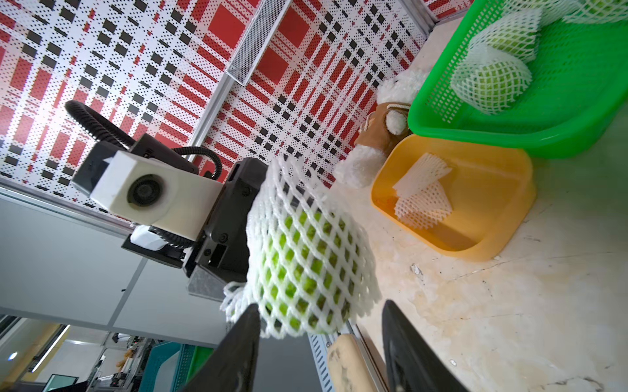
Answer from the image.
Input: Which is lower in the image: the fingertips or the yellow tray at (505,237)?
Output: The fingertips
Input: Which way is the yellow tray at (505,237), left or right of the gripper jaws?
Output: Right
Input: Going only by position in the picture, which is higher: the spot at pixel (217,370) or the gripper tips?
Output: The gripper tips
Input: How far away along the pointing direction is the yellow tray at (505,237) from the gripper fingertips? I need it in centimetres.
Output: 16.7cm
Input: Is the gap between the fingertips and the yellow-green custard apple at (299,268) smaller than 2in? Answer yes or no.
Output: Yes
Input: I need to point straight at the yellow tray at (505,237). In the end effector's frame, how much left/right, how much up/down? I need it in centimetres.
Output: 24.1cm right, then 8.6cm down
